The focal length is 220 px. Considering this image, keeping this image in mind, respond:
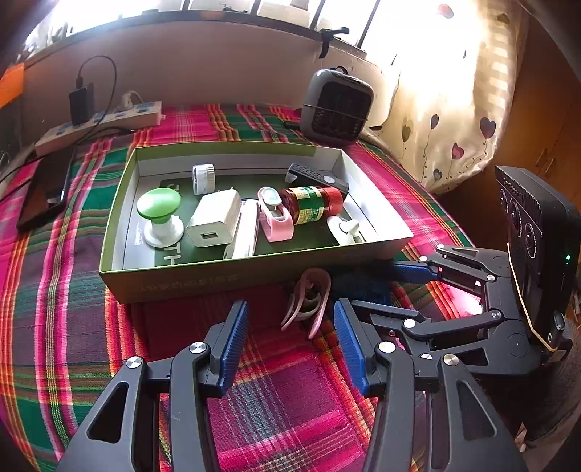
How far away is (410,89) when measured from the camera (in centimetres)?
42.7

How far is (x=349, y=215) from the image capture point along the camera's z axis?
233mm

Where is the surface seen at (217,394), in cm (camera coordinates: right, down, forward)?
(-2.5, 5.2, 6.3)

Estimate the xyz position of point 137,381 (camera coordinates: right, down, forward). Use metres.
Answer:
(-0.052, 0.046, 0.053)

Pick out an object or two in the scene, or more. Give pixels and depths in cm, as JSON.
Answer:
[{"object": "green-topped knob", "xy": [158, 203], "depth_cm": 13.0}, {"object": "small grey heater", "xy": [336, 105], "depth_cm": 31.0}, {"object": "red-capped jar", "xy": [312, 203], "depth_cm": 18.1}, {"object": "power strip", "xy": [140, 117], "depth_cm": 25.0}, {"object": "white charger", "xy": [214, 217], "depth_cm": 14.1}, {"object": "pink clip", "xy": [309, 303], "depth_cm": 14.4}]

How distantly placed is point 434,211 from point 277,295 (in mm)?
322

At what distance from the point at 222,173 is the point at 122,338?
184 mm

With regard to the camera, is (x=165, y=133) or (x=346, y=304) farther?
(x=165, y=133)

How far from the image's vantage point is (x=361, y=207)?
0.805 feet

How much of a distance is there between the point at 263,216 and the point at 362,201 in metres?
0.124

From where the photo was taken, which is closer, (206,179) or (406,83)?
(206,179)

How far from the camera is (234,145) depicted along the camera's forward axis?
209 mm

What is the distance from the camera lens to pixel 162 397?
8.7cm

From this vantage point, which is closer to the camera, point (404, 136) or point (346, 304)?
point (346, 304)

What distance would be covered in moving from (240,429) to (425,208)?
380 millimetres

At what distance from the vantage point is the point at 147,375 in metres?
0.060

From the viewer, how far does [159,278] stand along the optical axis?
105 millimetres

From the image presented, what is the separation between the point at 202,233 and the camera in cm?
14.5
